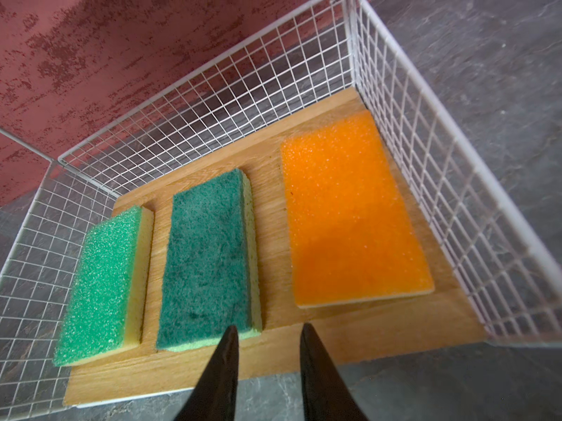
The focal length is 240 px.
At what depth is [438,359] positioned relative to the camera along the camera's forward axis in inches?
5.10

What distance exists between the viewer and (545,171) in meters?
0.147

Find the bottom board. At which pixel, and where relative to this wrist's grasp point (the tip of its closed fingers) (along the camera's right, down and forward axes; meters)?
[407, 325], offset (0.072, 0.007, 0.032)

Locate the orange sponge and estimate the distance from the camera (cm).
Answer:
(352,215), 14.1 cm

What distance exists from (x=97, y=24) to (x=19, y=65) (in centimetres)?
12.5

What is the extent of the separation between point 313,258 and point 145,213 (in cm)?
17.8

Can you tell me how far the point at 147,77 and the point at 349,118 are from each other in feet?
0.995

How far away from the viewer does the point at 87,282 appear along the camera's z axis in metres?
0.203

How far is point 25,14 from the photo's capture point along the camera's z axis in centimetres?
23.9

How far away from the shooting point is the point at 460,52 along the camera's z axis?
200mm

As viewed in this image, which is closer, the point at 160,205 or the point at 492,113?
the point at 492,113

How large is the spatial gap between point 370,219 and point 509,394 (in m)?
0.094

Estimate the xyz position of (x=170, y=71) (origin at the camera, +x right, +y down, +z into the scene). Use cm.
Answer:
(-15.6, -18.3, 31.8)

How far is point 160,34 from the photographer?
280 mm

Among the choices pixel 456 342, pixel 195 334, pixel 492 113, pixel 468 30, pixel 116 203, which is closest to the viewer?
pixel 456 342

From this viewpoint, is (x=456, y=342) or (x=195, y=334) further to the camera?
(x=195, y=334)

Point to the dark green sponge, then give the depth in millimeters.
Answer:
(206,255), 165 millimeters

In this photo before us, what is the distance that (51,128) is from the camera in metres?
0.353

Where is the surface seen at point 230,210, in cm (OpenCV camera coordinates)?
(-3.8, 0.0, 17.4)

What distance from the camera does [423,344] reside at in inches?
4.82
